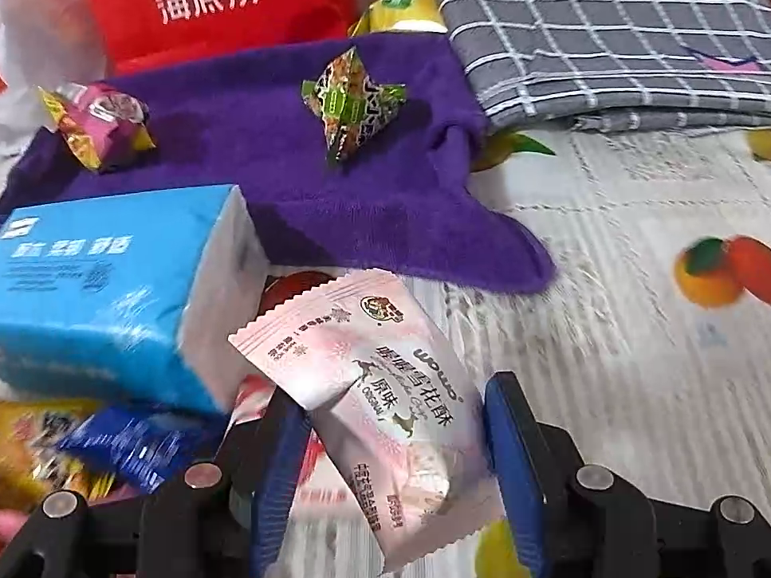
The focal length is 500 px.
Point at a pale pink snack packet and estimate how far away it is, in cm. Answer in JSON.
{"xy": [382, 403], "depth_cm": 10.3}
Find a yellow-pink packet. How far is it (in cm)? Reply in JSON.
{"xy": [103, 123], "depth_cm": 26.9}
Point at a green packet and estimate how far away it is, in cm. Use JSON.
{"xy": [354, 104], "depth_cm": 28.0}
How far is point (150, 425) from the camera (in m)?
0.16
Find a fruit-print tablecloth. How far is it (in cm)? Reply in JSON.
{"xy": [749, 355], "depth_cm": 18.4}
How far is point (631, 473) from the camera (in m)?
0.16
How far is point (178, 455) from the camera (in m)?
0.15
